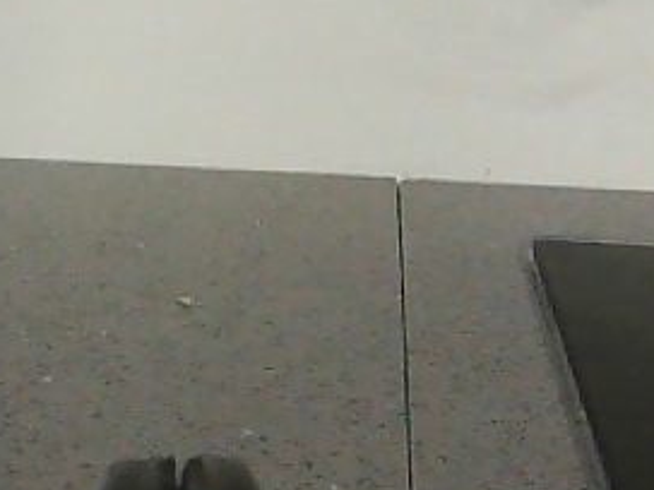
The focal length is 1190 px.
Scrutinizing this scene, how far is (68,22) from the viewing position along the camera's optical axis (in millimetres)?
653

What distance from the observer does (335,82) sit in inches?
26.02

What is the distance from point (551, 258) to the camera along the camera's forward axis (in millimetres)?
560

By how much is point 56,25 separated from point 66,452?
33.9cm

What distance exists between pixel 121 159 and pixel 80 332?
0.23 m

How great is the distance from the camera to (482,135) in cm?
66.9

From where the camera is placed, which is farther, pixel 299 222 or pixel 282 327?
pixel 299 222

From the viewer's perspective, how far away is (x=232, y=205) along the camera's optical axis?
621mm

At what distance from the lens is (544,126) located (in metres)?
0.67

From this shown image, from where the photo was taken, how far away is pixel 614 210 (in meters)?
0.64

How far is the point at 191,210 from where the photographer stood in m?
0.61

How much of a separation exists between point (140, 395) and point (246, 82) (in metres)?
0.28

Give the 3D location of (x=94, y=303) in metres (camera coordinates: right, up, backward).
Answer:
(-0.098, -0.025, -0.497)

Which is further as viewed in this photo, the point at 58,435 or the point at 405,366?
the point at 405,366

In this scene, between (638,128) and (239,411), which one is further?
(638,128)

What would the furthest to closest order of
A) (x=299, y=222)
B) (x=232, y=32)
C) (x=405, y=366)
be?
(x=232, y=32) → (x=299, y=222) → (x=405, y=366)

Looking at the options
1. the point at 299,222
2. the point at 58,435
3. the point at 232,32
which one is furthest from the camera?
the point at 232,32

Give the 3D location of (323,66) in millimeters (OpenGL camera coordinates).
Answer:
(-2, 99, -658)

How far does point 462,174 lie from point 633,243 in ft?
0.38

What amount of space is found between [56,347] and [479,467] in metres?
0.17

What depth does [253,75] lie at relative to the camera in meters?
0.66

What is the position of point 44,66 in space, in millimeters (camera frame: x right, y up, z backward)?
(-159, 102, -663)

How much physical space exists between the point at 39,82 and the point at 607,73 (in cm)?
30.9
